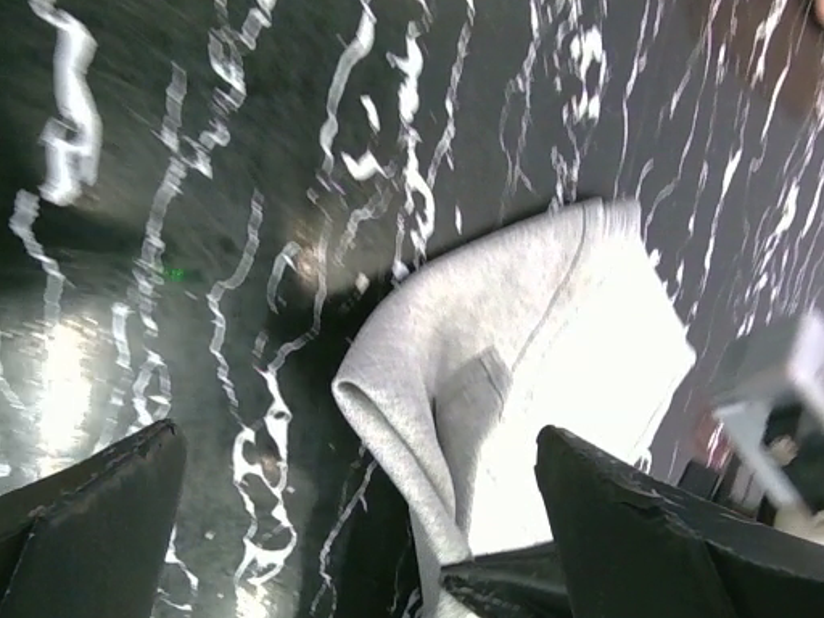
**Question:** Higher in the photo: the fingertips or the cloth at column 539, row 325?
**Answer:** The cloth at column 539, row 325

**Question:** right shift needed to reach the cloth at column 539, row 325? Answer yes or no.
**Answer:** Yes

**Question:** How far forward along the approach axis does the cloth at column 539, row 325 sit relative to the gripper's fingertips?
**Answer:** 149 millimetres

